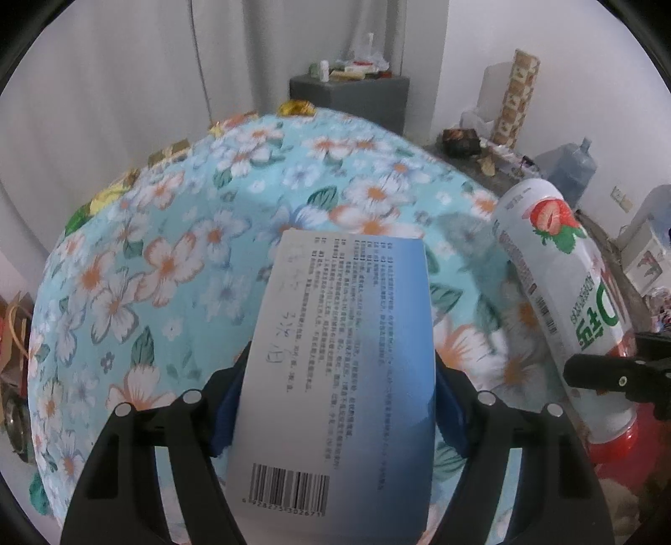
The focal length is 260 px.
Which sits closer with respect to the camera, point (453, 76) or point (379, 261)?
point (379, 261)

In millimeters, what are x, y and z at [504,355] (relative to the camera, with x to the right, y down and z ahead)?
(117, 51, 147)

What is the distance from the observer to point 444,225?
0.700ft

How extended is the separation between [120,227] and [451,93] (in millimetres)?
1690

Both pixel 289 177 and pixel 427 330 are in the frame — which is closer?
pixel 427 330

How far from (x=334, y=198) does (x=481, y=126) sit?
1686mm

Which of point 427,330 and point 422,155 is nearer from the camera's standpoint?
point 427,330

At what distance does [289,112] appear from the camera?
36.0 cm

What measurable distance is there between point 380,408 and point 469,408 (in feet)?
0.098

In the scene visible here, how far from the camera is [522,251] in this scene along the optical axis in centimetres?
14.5

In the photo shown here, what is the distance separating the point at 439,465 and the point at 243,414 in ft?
0.364

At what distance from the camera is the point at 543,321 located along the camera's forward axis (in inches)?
5.08

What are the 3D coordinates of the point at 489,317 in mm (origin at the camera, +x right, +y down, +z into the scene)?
(112, 26, 164)

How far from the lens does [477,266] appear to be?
190mm

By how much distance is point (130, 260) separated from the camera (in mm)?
191

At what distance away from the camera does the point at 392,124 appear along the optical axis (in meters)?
1.224

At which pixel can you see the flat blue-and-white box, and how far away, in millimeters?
[340,377], 85 millimeters

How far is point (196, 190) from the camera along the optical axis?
0.247 m
